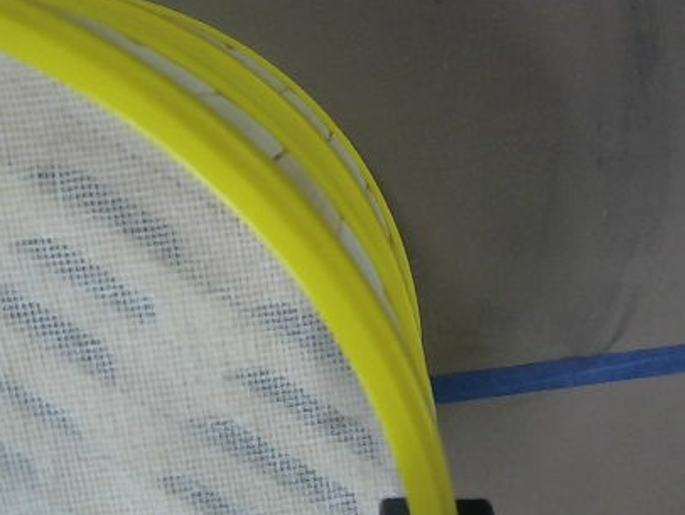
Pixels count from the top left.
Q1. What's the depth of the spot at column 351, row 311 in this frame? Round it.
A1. 5 in.

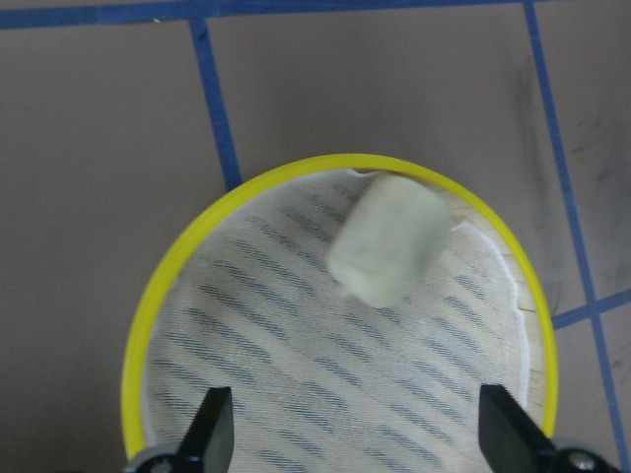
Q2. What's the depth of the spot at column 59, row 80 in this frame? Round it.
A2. 9 in.

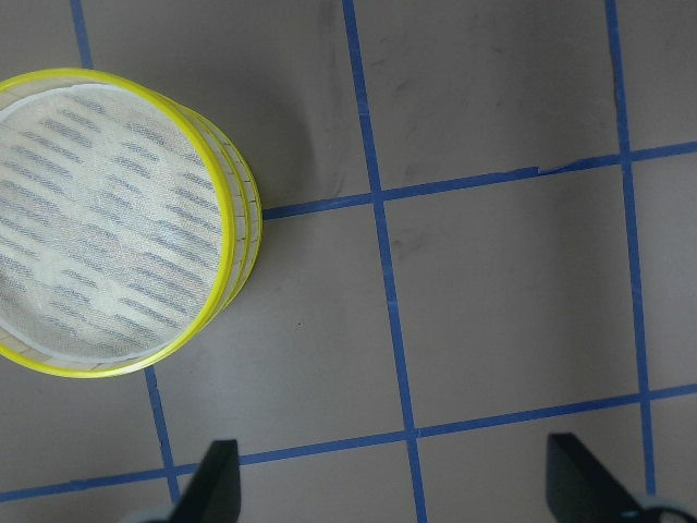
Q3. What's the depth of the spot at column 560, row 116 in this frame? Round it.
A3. 18 in.

